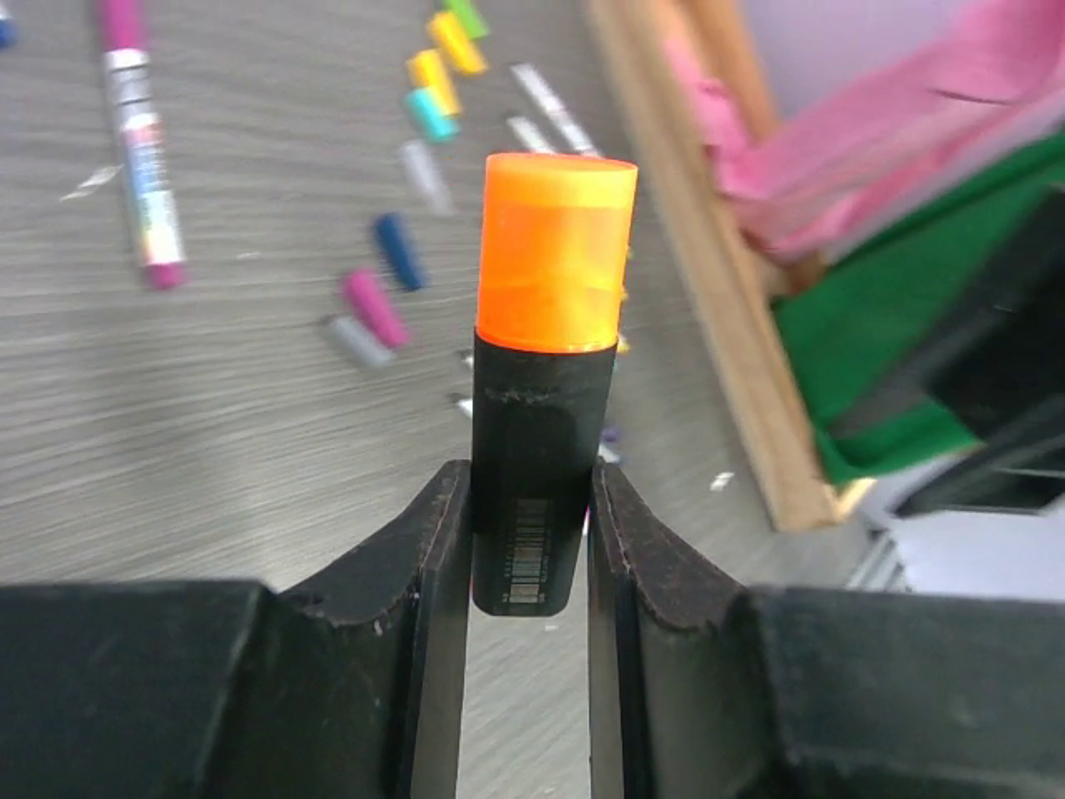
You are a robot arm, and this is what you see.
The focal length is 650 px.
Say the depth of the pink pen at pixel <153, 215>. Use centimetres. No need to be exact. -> 25 centimetres
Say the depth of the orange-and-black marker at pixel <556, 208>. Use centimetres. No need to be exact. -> 11 centimetres
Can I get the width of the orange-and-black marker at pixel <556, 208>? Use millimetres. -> 26 millimetres
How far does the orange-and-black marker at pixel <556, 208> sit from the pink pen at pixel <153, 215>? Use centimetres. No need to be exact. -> 21 centimetres
